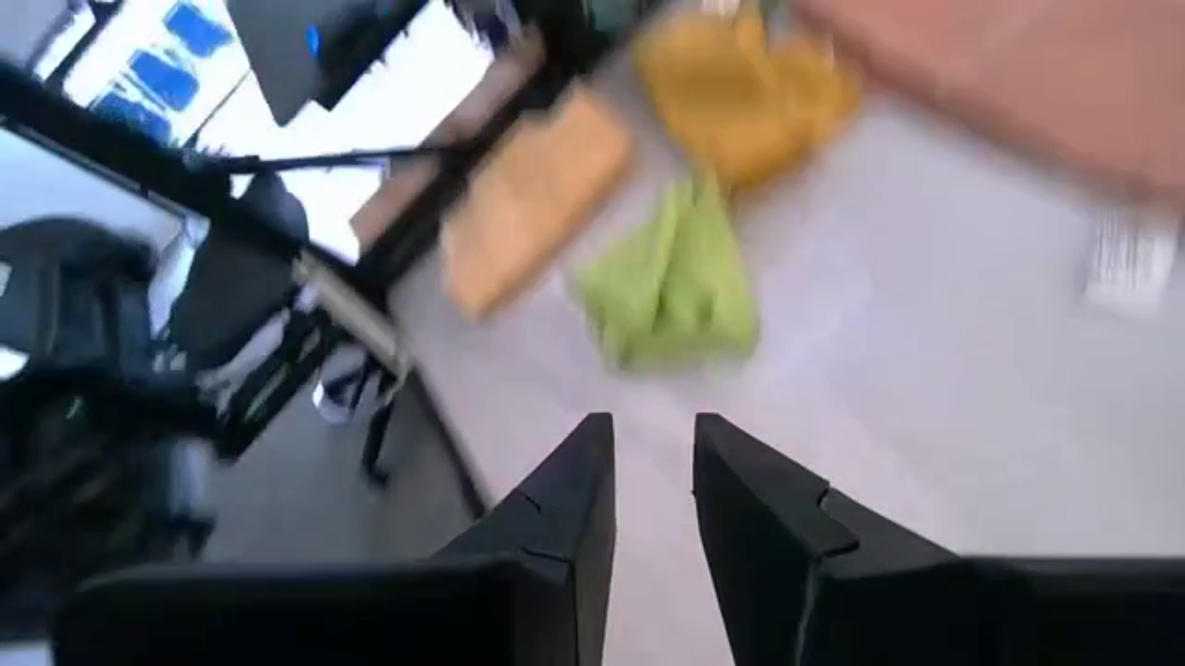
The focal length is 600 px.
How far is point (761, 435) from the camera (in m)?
0.420
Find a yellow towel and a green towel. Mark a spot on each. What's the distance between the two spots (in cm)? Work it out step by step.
Yellow towel: pixel (754, 102), depth: about 49.7 cm
Green towel: pixel (663, 289), depth: about 45.8 cm
Offset in the image plane: about 17.7 cm
Depth offset = 49.7 - 45.8 = 3.9 cm
Straight-line distance = sqrt(offset in the image plane^2 + depth offset^2) = sqrt(17.7^2 + 3.9^2) = 18.1 cm
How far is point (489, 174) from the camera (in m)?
0.639
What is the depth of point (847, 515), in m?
0.068
